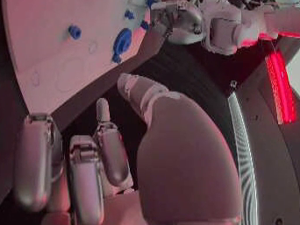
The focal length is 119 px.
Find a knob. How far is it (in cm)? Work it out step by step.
Position in the image: (121, 43)
Edges: (114, 60), (129, 29)
Size in the image = √((129 − 114)² + (60 − 29)²) = 34 px
Physical size ≈ 7.6 cm
Depth = focal length × physical size ÷ size in the image = 119 × 7.6 ÷ 34 = 26.6 cm
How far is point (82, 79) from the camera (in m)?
0.234
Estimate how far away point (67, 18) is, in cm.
10.7
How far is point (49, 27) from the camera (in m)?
0.095
